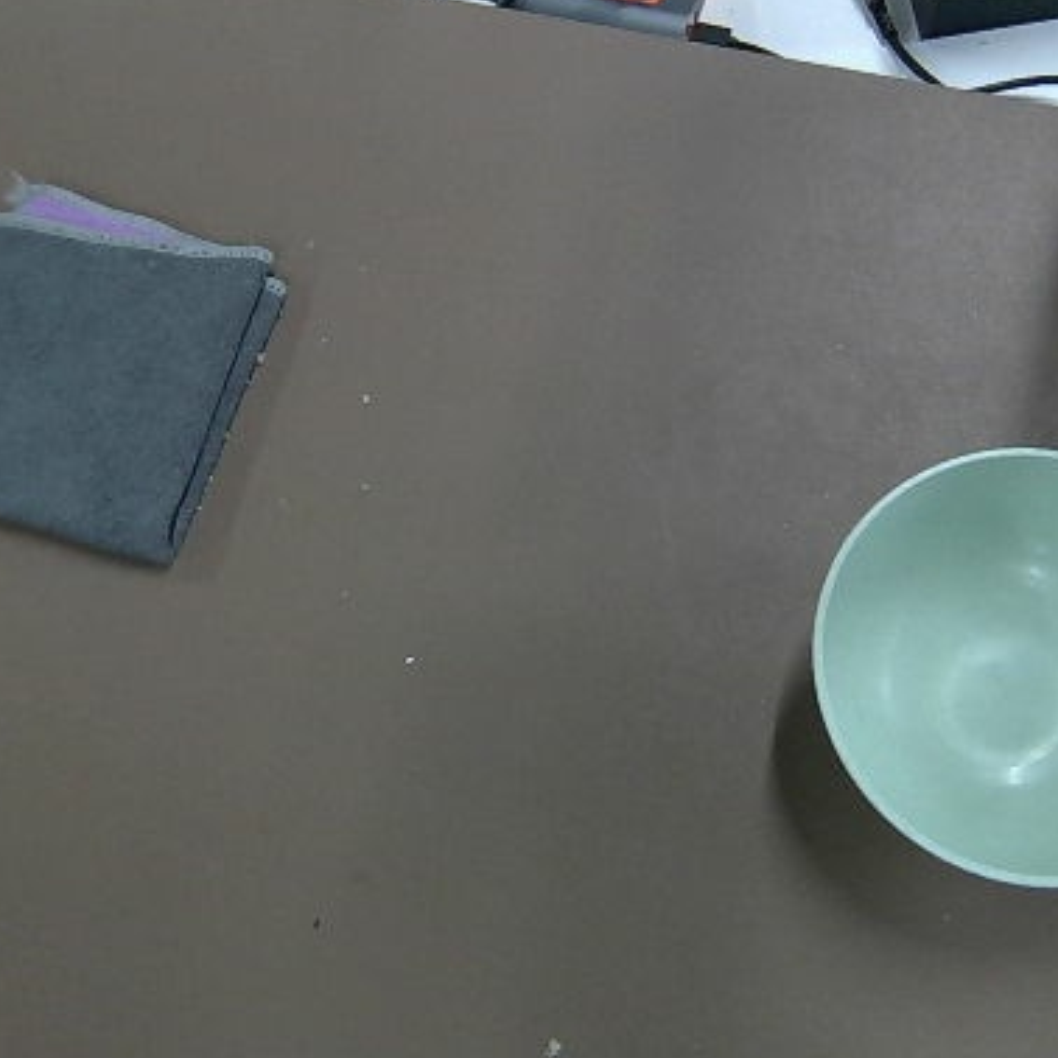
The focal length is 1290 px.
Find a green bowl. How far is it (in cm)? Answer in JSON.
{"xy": [1042, 659], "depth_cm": 43.9}
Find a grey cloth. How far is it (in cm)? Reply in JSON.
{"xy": [65, 396], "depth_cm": 48.4}
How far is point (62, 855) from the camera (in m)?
0.45
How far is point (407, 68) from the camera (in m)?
0.53
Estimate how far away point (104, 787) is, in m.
0.45
